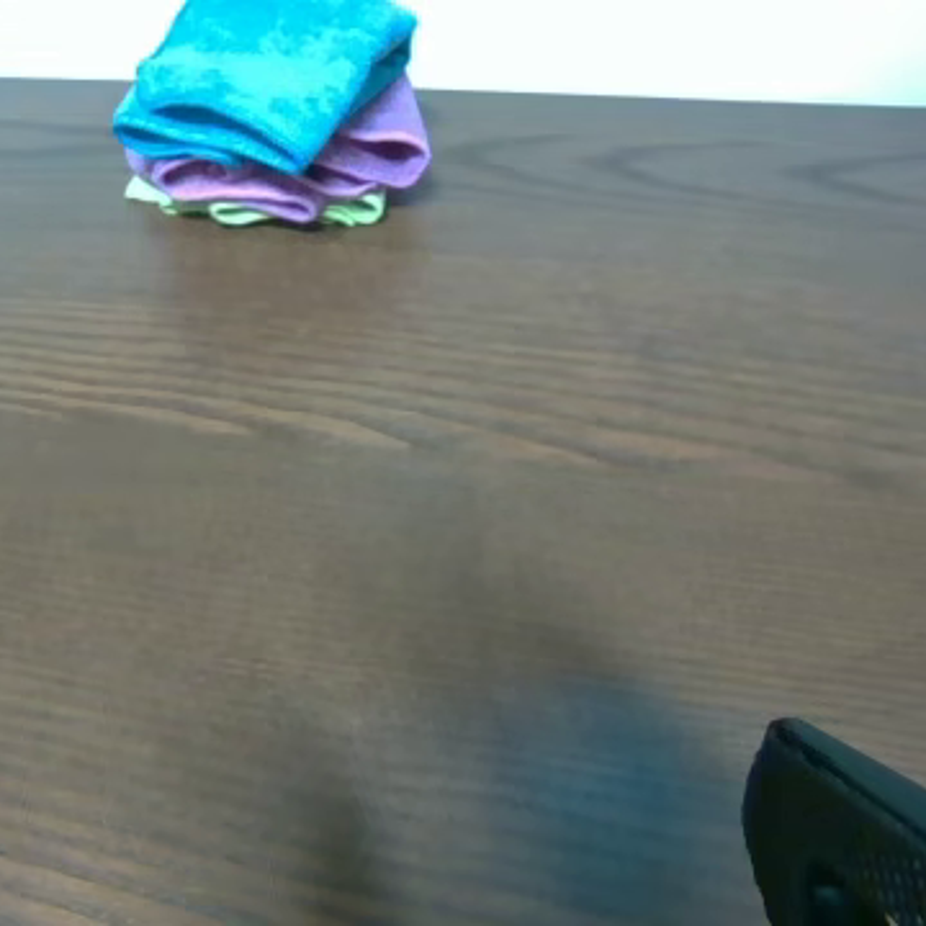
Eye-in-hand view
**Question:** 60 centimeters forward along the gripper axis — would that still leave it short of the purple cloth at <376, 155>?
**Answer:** no

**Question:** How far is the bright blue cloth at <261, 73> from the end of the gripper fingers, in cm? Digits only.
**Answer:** 36.8

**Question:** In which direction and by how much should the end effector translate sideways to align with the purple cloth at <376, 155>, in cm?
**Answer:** right 1.0

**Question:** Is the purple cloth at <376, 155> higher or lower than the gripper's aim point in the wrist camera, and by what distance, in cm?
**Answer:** up 2.7

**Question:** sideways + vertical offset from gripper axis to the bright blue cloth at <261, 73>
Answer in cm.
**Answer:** left 4.4; up 6.6

